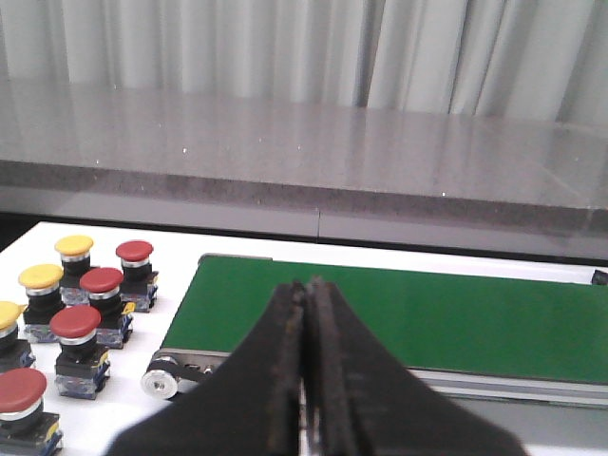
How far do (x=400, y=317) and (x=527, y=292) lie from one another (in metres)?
0.153

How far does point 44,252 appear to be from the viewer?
616 millimetres

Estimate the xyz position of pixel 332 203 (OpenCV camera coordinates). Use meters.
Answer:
(0.040, -0.005, 0.671)

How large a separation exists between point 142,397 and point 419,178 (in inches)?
19.34

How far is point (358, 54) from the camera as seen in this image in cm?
118.7

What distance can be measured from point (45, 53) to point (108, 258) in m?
0.871

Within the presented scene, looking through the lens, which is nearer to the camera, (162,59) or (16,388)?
(16,388)

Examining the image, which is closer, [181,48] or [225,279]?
[225,279]

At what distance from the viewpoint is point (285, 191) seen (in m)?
0.665

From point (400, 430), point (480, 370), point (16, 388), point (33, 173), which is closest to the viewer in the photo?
point (400, 430)

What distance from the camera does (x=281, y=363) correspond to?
78 mm

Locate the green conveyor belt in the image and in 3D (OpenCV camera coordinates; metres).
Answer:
(427, 319), at (0.114, 0.104, 0.431)

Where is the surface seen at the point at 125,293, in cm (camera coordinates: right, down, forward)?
(-19.4, 9.3, 50.8)

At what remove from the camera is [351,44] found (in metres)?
1.178

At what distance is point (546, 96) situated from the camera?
1.230 m

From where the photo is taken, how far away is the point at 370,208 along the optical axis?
670 mm

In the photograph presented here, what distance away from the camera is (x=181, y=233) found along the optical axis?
698mm

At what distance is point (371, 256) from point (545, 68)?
2.804 feet
